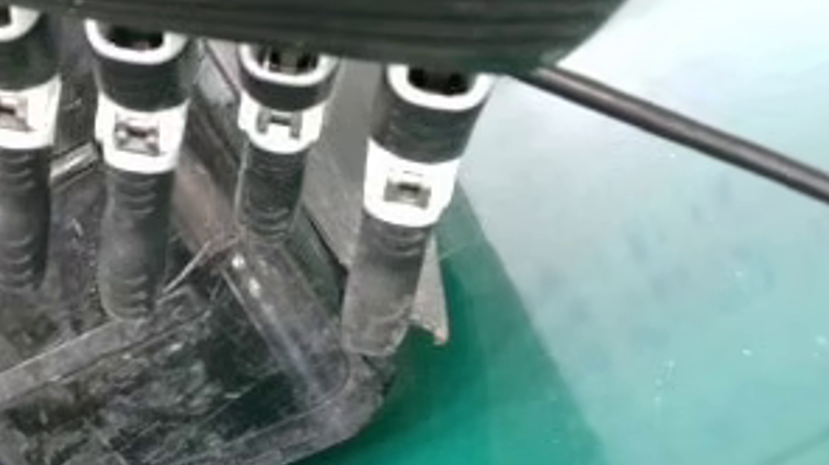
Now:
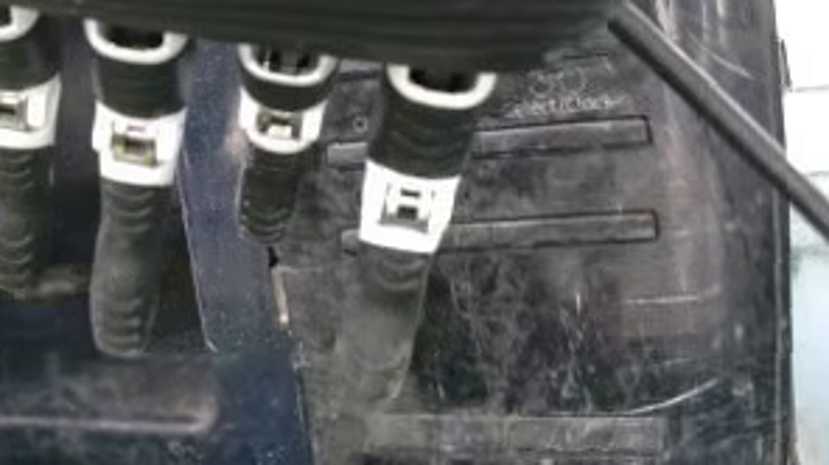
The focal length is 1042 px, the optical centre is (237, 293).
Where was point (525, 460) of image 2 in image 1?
[112, 363]
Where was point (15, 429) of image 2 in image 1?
out of view
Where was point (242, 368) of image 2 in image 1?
out of view
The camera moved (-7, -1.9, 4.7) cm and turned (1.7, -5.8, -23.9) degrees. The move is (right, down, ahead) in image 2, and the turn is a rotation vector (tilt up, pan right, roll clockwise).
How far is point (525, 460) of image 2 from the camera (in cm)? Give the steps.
Match in image 1: (112, 363)
Lens distortion: small
Without the rotation = (112, 363) rotated by (-1.7, 5.8, 23.9) degrees = (191, 358)
Disparity in x = 191 - 525 = -334 px
Pixels from centre = 191 - 237 = -46 px
Depth = (focal length × move right - pixels from centre × move ahead) / disparity = (1042 × (-7) - (-46) × 4.7) / (-334) = (-7294 - (-216.2)) / (-334) = -7077.8 / (-334) = 21.2 cm
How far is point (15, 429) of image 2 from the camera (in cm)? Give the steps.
Match in image 1: out of view, so can't triangulate
Estimated depth ≈ 30.5 cm
